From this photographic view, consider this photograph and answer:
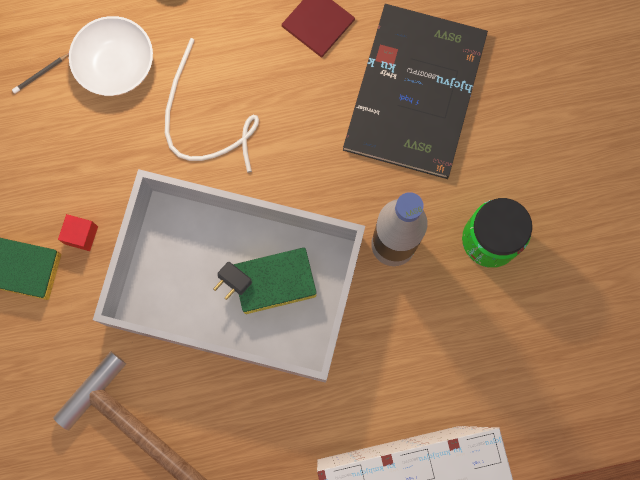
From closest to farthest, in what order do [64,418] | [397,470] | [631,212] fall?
[397,470] → [64,418] → [631,212]

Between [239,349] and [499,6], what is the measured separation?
603mm

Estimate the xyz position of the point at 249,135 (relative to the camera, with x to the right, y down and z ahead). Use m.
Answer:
(-0.097, -0.143, 1.274)

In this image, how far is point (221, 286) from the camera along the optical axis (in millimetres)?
1237

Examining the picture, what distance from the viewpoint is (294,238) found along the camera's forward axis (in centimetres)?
125.0

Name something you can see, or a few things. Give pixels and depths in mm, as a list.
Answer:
- hammer (121,418): 1183 mm

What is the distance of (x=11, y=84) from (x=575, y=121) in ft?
2.571

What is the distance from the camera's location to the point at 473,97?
1291mm

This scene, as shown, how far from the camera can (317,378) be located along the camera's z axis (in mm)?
1154

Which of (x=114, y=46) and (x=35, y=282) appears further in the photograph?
(x=114, y=46)

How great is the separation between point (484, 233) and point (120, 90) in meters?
0.532

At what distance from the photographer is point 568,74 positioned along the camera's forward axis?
1.297m

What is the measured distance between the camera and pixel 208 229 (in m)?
1.252

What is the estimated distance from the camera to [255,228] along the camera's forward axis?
125.2 centimetres

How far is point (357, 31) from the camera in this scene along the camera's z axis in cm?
130.9

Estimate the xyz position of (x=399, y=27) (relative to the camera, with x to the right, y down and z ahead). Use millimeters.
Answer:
(111, -295, 1293)

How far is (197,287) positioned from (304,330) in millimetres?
154

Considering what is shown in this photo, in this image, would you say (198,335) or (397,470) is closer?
(397,470)
